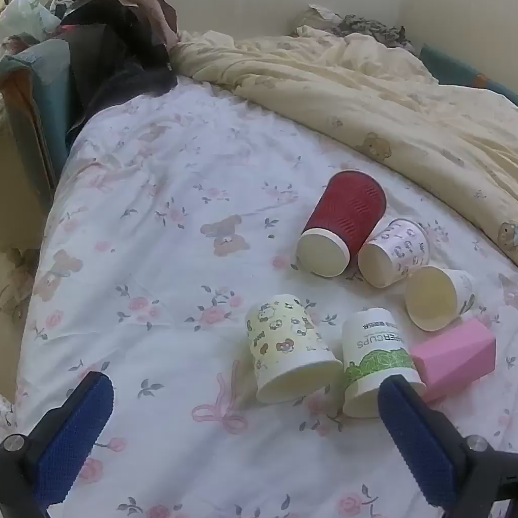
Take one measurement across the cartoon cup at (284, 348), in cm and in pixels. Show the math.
True size ≈ 8.5 cm
Opposite edges: (265, 302), (305, 395)
Size in the image = √((305 - 265)² + (395 - 302)²) = 101 px
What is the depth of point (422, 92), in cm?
69.7
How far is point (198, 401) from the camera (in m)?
0.24
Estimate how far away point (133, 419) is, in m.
0.22
